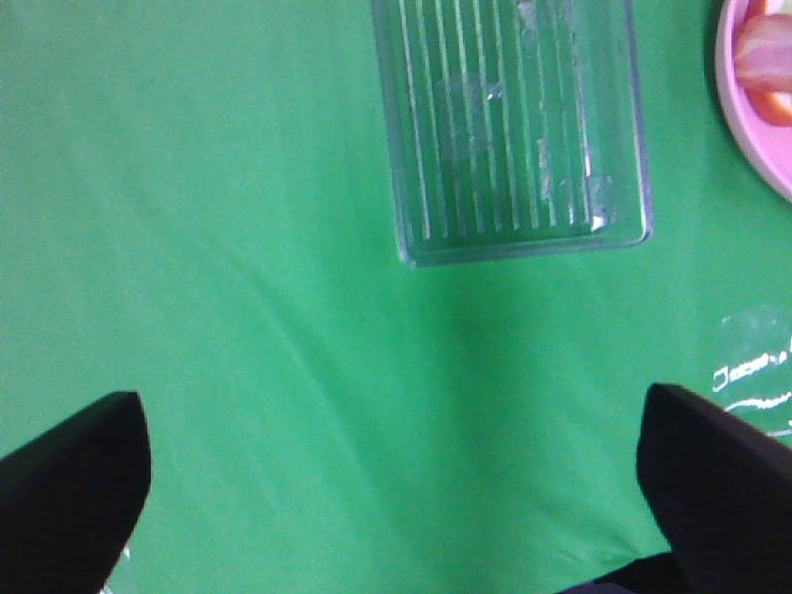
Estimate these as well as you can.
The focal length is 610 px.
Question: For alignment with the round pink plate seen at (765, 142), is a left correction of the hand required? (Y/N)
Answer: N

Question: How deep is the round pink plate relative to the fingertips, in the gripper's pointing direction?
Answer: 24.8 cm

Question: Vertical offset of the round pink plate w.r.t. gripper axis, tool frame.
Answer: Up 1.6 cm

